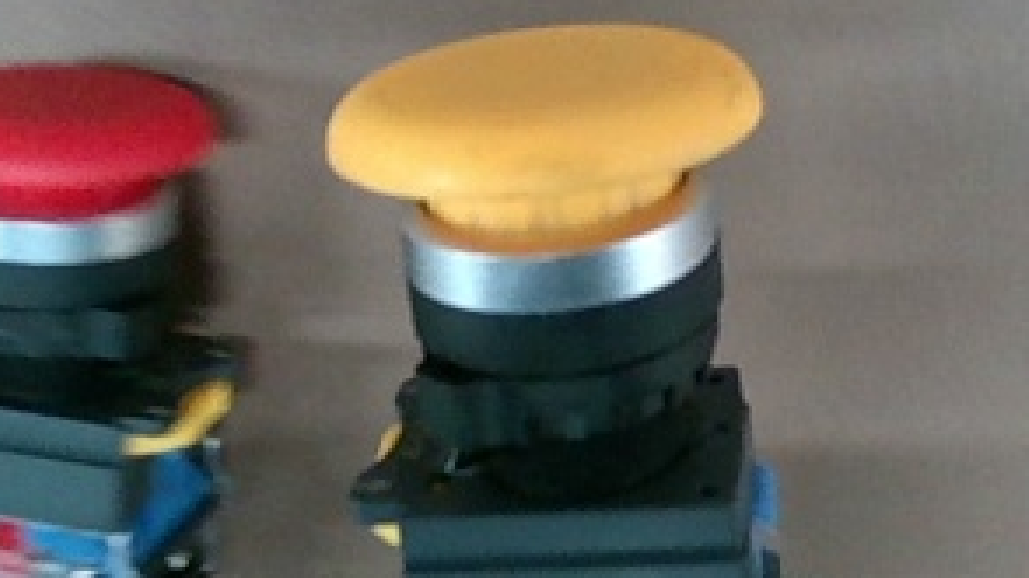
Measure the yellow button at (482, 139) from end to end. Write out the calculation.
Physical span: about 4.1 cm
Edge pixels: (327, 154), (762, 114)
Span in the image = sqrt((762 - 327)^2 + (154 - 114)^2) = 437 px
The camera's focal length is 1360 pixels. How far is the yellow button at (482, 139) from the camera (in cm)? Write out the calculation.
Depth = focal length * physical span / span in the image = 1360 * 4.1 / 437 = 12.8 cm
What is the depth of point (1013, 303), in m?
0.19
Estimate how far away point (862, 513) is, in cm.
19.6
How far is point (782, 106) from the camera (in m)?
0.18
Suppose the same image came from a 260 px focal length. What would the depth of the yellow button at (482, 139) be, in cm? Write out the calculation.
Depth = focal length * physical span / span in the image = 260 * 4.1 / 437 = 2.4 cm
